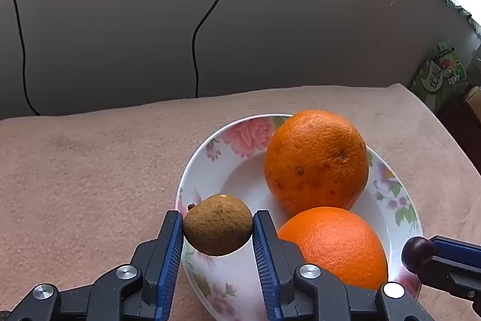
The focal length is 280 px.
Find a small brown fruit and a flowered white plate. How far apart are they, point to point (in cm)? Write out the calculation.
Small brown fruit: at (218, 230), depth ≈ 10.9 cm
Flowered white plate: at (224, 293), depth ≈ 12.9 cm
Gap across the image ≈ 4.1 cm
Depth gap = 12.9 - 10.9 = 2.0 cm
Straight-line distance = √(gap across the image² + depth gap²) = √(4.1² + 2.0²) = 4.6 cm
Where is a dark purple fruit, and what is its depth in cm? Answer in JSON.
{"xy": [417, 250], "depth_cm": 12.7}
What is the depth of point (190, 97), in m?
0.433
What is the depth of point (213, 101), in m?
0.268
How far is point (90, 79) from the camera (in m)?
0.344
